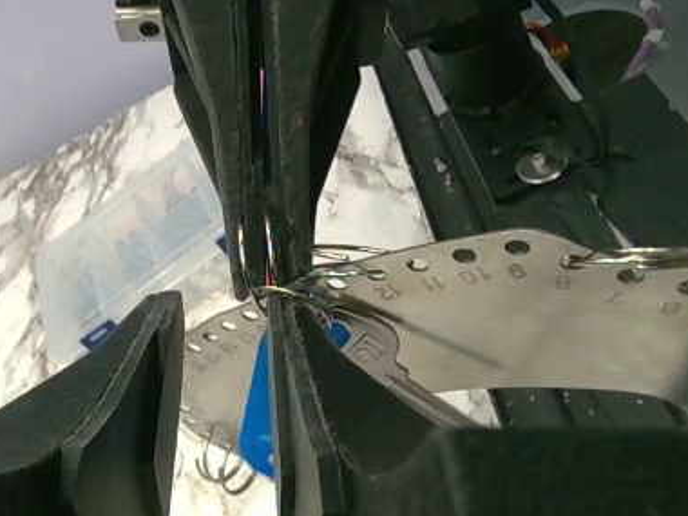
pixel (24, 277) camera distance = 25.4 in
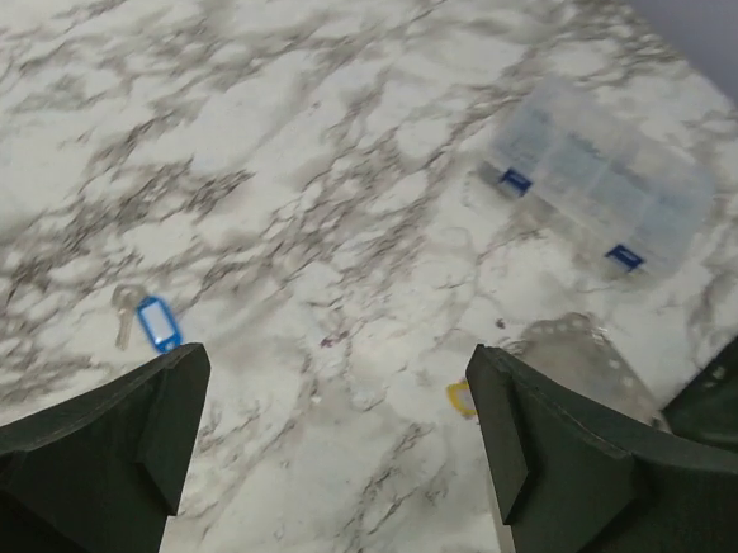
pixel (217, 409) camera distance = 14.3 in
